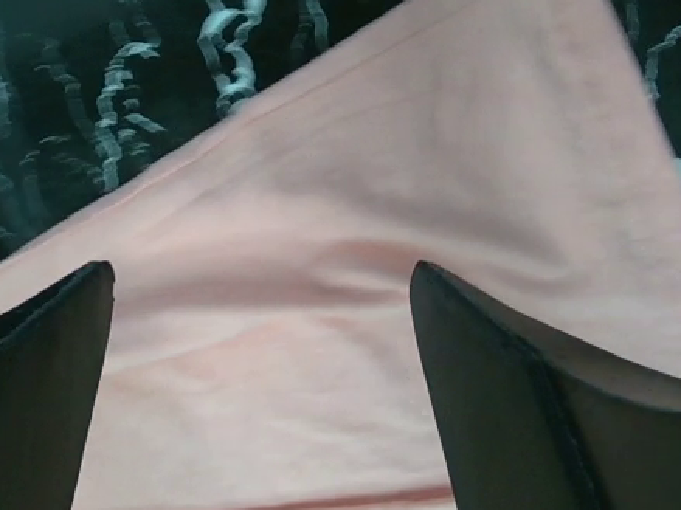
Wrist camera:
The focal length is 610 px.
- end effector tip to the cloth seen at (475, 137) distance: 6 inches
